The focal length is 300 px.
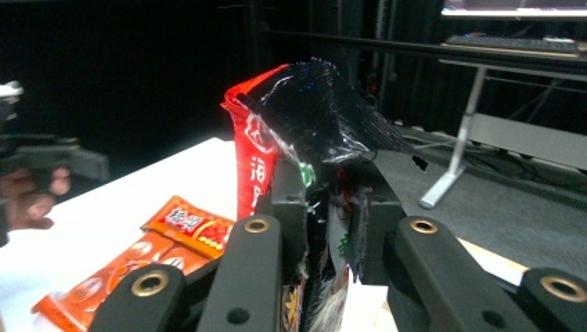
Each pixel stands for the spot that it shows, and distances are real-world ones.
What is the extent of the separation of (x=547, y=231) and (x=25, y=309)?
1.795 meters

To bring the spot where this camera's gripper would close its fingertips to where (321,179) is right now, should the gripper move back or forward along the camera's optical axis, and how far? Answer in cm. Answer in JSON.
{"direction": "back", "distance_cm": 2.7}

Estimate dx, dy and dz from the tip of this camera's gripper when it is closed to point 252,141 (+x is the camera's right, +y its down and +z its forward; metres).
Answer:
(-0.026, -0.017, 0.019)

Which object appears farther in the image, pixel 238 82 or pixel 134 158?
pixel 238 82

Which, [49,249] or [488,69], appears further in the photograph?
[488,69]

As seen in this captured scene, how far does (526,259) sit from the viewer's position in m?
1.237

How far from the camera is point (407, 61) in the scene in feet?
6.728

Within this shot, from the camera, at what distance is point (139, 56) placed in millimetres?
1173

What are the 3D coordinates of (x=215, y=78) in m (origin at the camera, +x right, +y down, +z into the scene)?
(-0.391, -0.440, 1.513)

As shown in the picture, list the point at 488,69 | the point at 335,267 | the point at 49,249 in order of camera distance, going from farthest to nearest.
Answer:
1. the point at 488,69
2. the point at 49,249
3. the point at 335,267

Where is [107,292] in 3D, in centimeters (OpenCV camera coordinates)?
(-23.8, 16.3, 38.2)

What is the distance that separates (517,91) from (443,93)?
46.5 cm

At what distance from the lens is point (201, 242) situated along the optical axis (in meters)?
0.476

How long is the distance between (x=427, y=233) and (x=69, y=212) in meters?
0.675

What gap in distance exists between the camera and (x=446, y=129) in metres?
2.113

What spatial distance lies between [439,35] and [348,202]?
7.027ft

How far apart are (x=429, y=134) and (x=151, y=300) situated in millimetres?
2355

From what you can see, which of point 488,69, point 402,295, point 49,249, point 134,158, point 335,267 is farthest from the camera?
point 488,69

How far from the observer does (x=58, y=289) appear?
0.406 meters

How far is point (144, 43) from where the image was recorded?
117.5 cm

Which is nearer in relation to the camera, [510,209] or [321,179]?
[321,179]

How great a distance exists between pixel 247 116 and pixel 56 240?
557 millimetres

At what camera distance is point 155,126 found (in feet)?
4.305

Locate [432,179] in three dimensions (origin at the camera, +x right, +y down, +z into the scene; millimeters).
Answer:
(806, 79, 1731)

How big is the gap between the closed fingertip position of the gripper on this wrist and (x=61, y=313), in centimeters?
42.6

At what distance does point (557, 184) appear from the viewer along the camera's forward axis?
1.643 m

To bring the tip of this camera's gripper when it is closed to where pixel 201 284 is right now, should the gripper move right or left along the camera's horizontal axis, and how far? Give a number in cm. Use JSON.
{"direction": "left", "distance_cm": 2.9}
